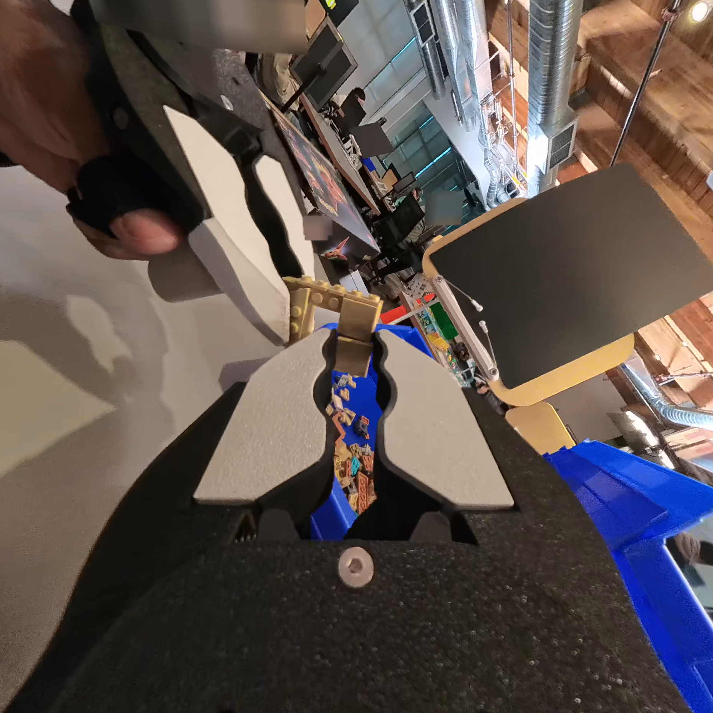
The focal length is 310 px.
1. Find the distance between the assembly at (338, 300) and the camera. Use meters. Just the number.
0.135
2. Depth estimate for pixel (306, 73), please. Use meters. Just the number.
1.647
3. What is the distance between the camera and pixel (605, 649), in meters? Just the number.
0.043
4. Estimate how far from the lens pixel (142, 624) is. Use meters. Just the number.
0.044
